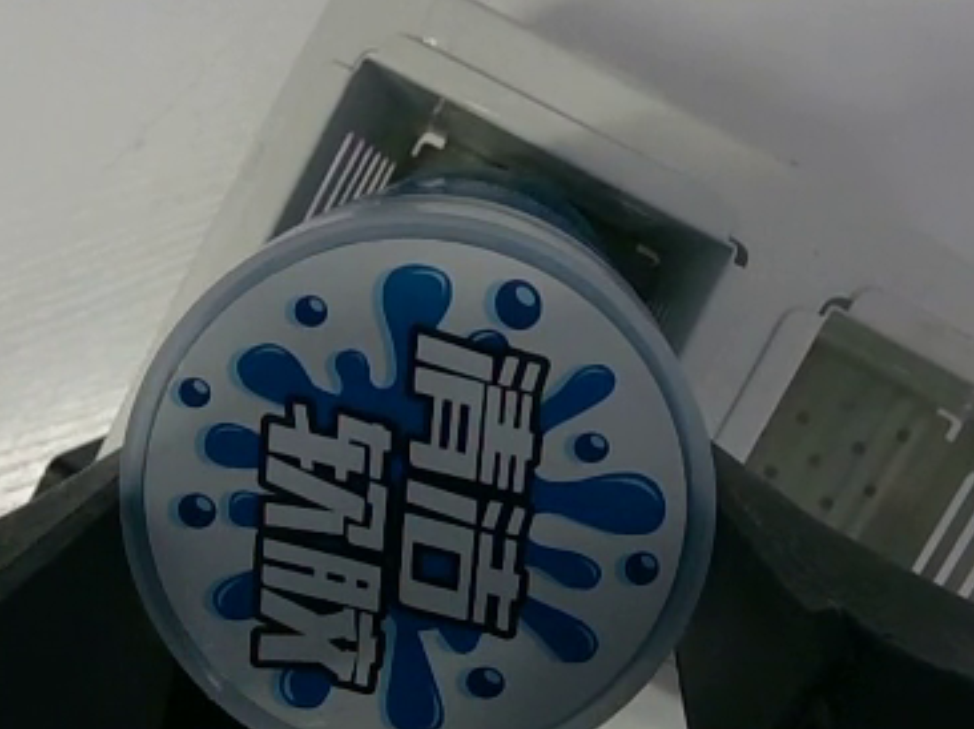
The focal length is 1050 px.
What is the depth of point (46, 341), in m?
0.32
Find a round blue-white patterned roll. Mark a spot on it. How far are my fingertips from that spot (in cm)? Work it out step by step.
Where the fingertips would meet: at (426, 448), depth ≈ 14.9 cm
Round blue-white patterned roll: at (419, 488), depth ≈ 11.3 cm
Forward = object depth - fingertip depth = 11.3 - 14.9 = -3.6 cm
Right of the fingertips ≈ 0.1 cm
Down from the fingertips ≈ 0.0 cm
Total distance = √(forward² + right² + down²) = √((-3.6)² + 0.1² + 0.0²) = 3.6 cm
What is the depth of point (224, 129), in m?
0.32
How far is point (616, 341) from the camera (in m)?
0.11
